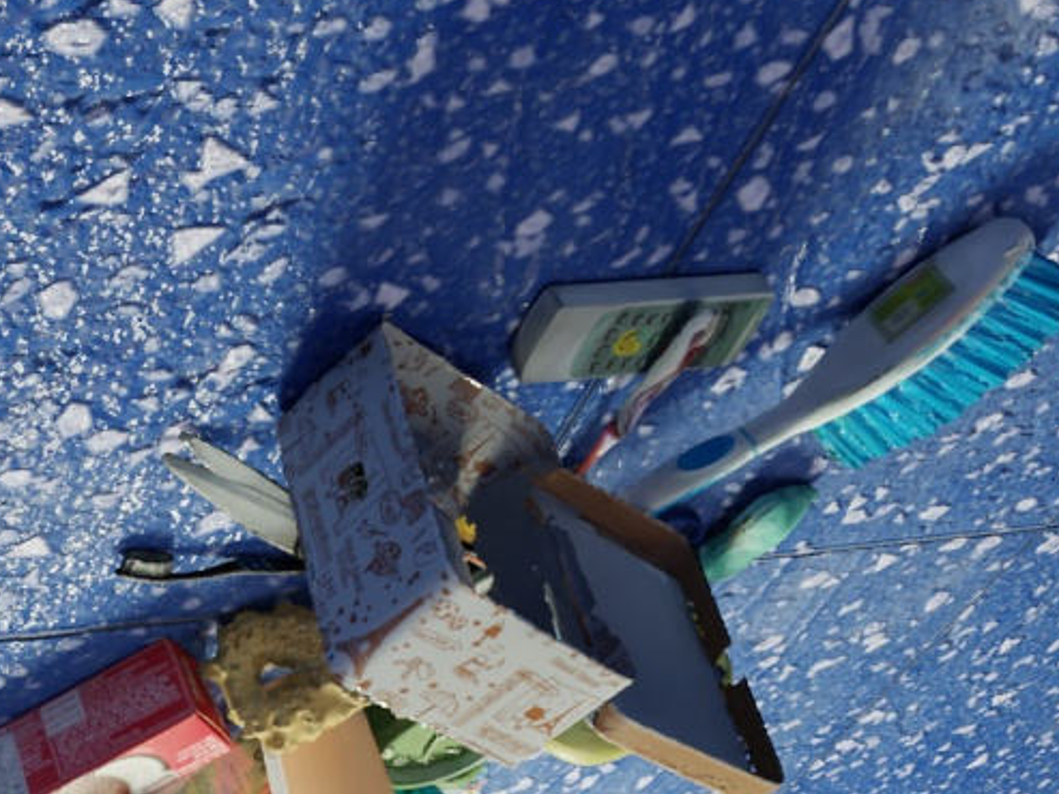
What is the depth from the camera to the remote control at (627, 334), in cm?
98.1
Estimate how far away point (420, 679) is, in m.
1.068
